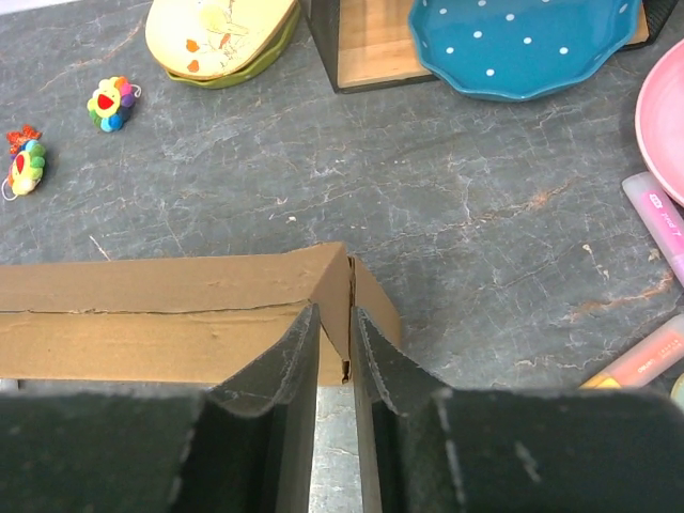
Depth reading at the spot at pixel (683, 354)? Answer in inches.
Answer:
11.7
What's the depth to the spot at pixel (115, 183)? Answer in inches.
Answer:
19.6
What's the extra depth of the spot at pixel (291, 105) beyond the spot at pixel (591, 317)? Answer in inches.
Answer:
5.3
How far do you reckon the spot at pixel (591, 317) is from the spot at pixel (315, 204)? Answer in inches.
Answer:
10.3
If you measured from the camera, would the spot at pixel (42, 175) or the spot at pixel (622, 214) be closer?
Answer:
spot at pixel (622, 214)
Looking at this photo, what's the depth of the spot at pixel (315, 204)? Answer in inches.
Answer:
16.5
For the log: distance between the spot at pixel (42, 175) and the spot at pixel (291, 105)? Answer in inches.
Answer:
13.6
